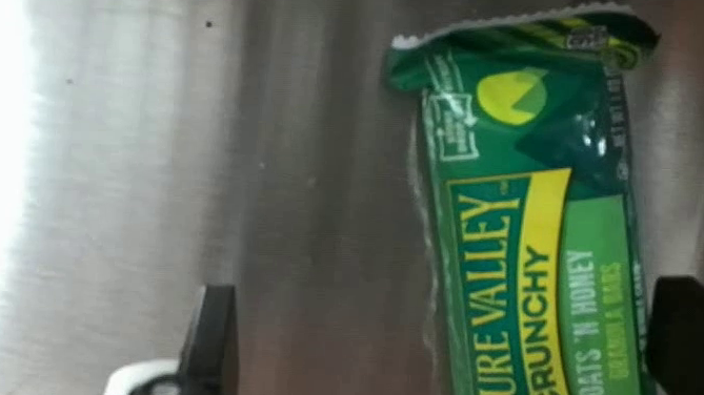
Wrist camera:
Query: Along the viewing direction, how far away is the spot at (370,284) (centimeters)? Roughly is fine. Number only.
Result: 19
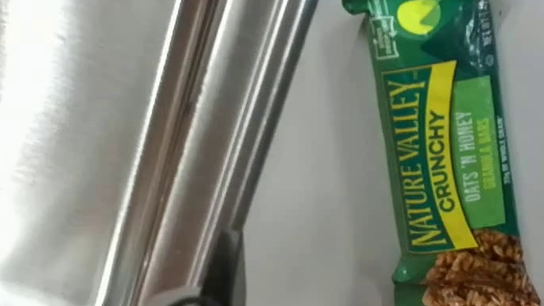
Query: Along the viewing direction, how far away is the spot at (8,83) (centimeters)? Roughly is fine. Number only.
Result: 35
